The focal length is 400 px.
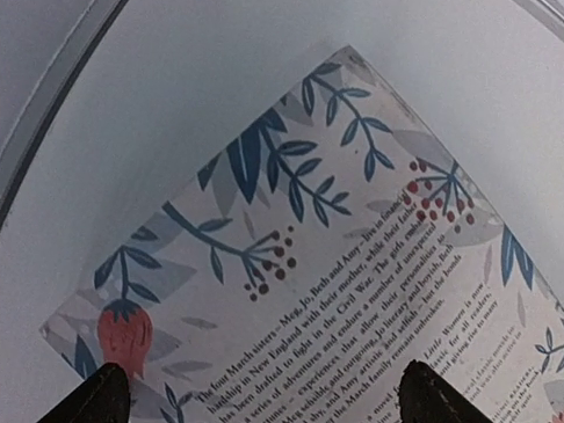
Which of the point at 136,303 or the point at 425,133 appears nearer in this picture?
the point at 136,303

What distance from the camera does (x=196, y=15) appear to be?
12.9cm

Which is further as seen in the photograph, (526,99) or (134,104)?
(526,99)

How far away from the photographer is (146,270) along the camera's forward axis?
12.1cm

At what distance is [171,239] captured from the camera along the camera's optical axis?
0.404 feet

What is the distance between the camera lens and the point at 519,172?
0.15 metres

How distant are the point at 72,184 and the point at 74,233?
0.053ft

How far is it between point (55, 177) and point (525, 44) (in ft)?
0.69

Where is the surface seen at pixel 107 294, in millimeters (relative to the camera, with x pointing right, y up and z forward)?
(-57, -28, 118)

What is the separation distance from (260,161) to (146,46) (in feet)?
0.19

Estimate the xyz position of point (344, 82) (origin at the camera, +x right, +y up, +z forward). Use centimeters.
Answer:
(2.3, 4.6, 13.7)

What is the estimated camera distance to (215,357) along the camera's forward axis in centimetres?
12.3

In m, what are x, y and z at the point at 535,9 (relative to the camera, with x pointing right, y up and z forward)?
(0.139, 0.106, 0.164)

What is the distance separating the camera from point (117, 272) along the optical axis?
0.392ft

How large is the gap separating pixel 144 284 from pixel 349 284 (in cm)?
6.8

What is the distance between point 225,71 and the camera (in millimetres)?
129

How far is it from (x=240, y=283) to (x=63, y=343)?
2.56 inches

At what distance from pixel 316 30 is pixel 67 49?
9.4cm

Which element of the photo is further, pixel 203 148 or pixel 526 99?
pixel 526 99

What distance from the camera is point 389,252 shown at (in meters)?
0.14

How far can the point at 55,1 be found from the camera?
111 millimetres
